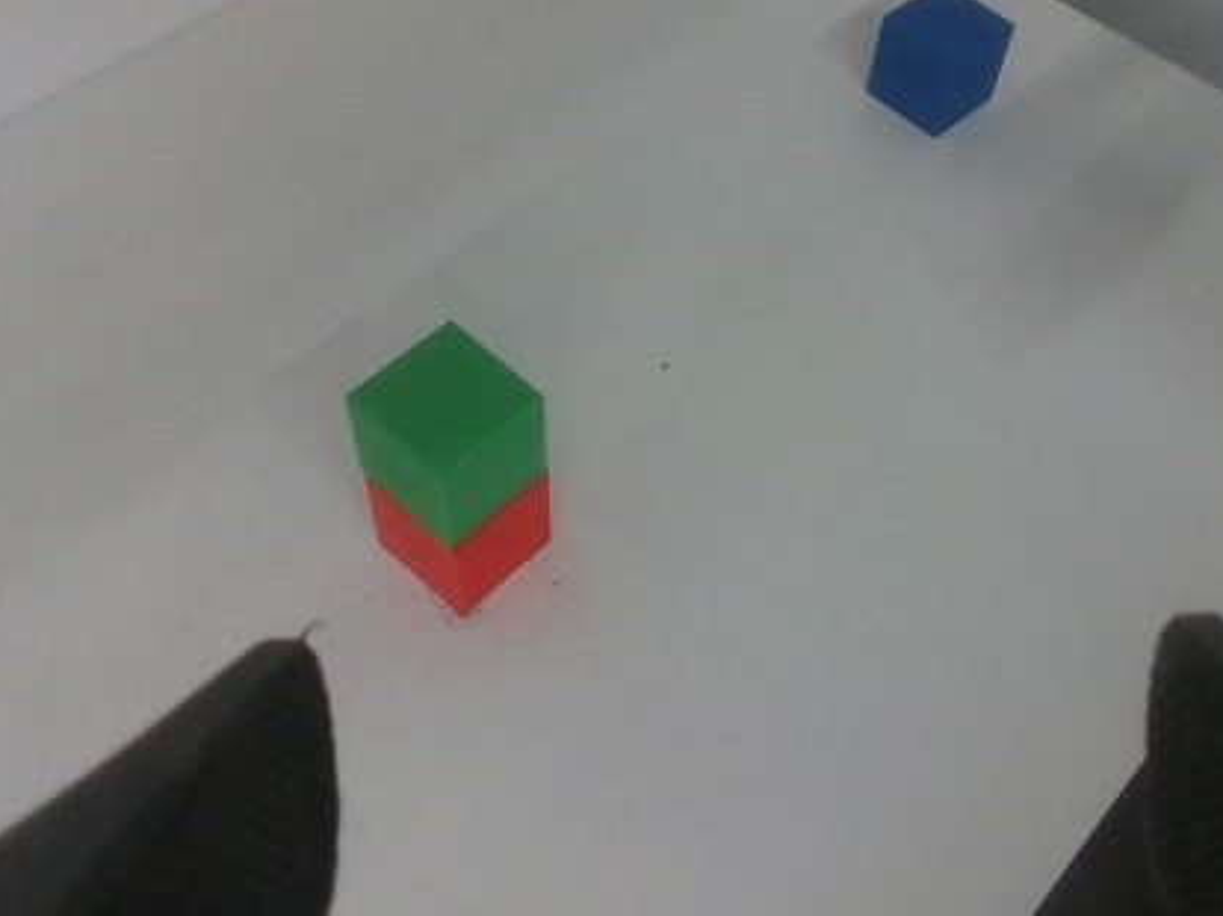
3 centimetres wide hole, the blue cube pass or not
Answer yes or no. no
